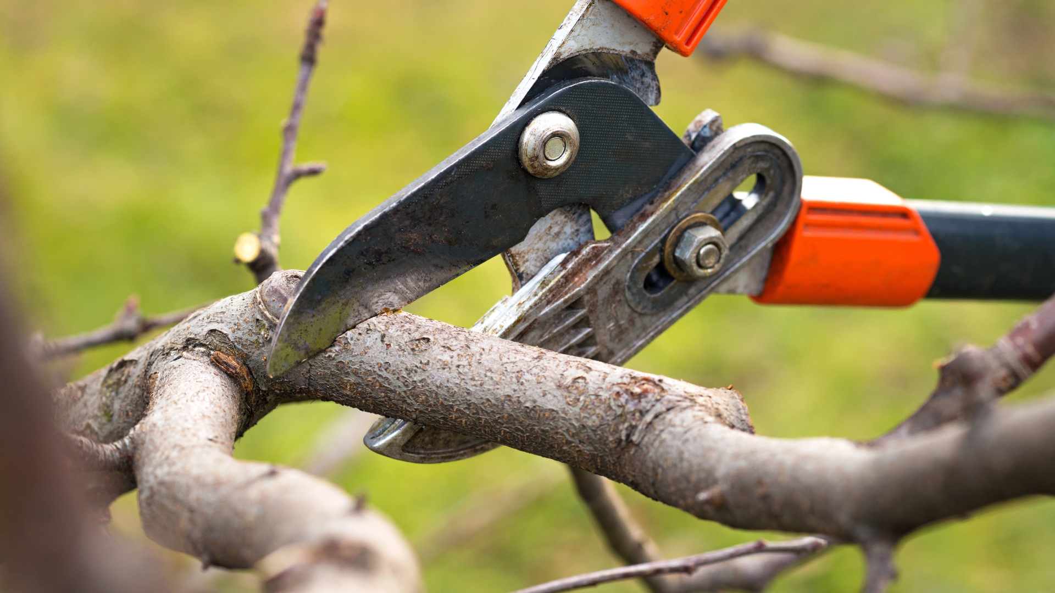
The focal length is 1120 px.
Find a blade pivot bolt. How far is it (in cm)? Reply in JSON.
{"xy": [695, 248], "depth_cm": 31.0}
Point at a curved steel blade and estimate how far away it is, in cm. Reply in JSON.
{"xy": [477, 212], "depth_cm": 28.7}
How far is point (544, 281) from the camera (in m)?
0.30
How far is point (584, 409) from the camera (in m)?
0.27
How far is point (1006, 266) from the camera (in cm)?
35.2
